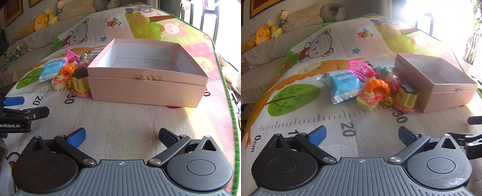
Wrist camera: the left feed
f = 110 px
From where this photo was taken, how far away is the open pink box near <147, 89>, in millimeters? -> 171 millimeters
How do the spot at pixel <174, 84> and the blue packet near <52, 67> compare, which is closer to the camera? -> the spot at pixel <174, 84>
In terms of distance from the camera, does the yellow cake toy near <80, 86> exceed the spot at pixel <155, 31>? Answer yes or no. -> no
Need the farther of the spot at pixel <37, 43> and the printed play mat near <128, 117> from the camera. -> the spot at pixel <37, 43>
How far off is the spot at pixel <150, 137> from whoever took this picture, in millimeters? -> 149 millimeters
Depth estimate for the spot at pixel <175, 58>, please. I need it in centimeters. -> 29.8 centimeters
